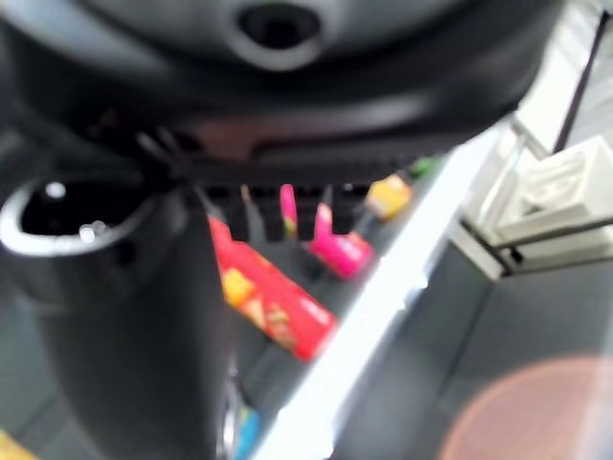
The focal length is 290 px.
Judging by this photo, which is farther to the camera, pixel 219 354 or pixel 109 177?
pixel 219 354

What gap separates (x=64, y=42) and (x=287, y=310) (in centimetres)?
29.1

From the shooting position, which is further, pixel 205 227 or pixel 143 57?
pixel 205 227

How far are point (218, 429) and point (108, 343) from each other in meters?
0.05

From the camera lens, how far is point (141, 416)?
76mm

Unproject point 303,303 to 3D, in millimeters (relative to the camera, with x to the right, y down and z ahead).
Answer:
(-3, 69, 314)

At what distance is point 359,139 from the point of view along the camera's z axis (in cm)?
5.0

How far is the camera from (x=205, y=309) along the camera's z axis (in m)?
0.07

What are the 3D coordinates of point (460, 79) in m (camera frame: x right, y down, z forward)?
(0.023, -0.024, 0.044)

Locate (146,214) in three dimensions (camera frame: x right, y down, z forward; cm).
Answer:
(-3.0, -0.5, 5.5)

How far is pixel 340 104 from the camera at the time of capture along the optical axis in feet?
0.15

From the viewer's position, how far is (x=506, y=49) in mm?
42

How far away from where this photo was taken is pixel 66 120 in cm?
4.8

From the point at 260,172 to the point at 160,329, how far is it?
4.1cm

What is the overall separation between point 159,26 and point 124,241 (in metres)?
0.04

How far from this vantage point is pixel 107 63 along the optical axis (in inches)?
1.57

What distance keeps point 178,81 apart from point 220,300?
56 millimetres

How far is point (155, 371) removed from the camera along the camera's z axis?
69mm

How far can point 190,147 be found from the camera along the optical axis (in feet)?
0.17

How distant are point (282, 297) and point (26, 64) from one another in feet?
0.94

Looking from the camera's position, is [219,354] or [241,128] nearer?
[241,128]
